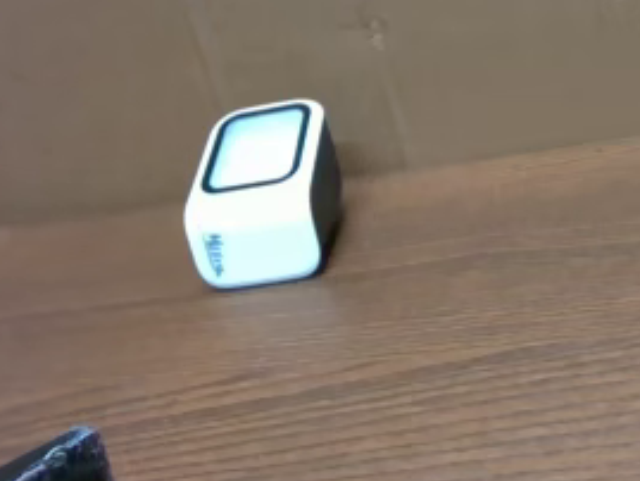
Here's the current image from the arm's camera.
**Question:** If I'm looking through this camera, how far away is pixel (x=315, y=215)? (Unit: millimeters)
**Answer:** Close to 530 mm.

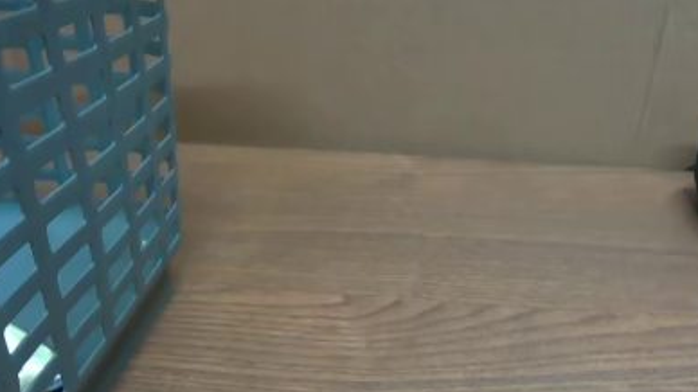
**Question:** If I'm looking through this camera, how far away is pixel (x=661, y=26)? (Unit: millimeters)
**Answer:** Close to 525 mm.

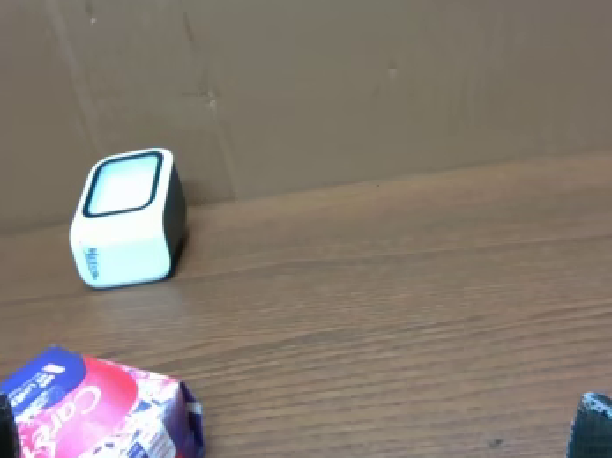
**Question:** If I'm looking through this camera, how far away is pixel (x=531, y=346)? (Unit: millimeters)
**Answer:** Close to 361 mm.

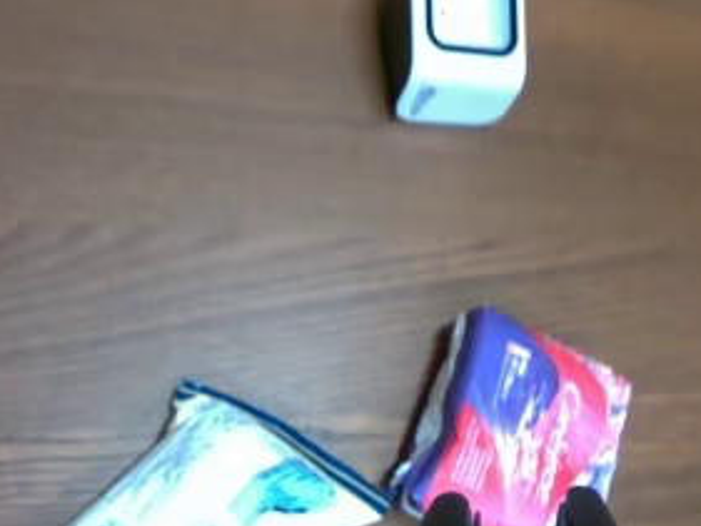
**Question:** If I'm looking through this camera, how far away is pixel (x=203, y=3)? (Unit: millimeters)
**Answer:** Close to 581 mm.

